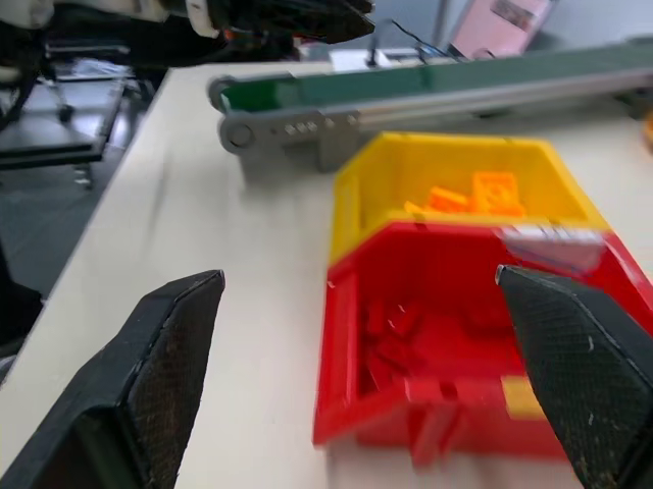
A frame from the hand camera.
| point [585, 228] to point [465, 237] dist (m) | 0.075 |
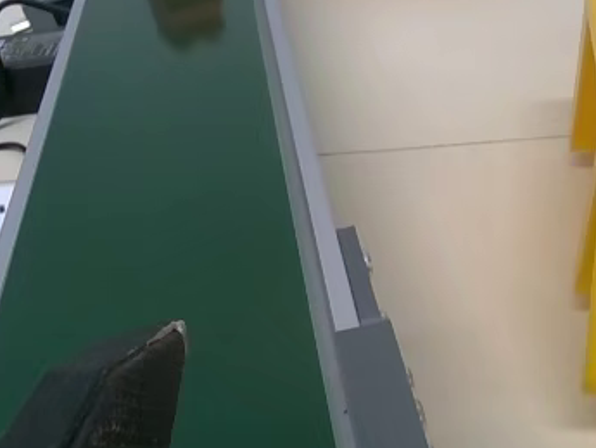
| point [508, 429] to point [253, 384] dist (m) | 0.093 |
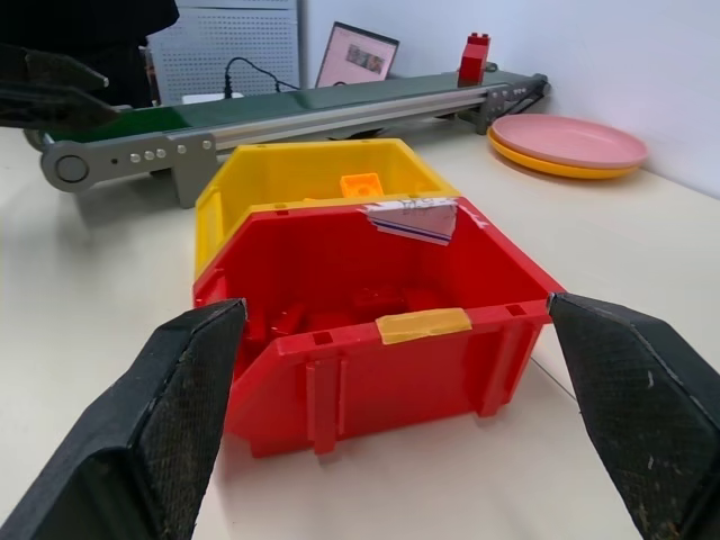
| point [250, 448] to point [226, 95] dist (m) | 0.558 |
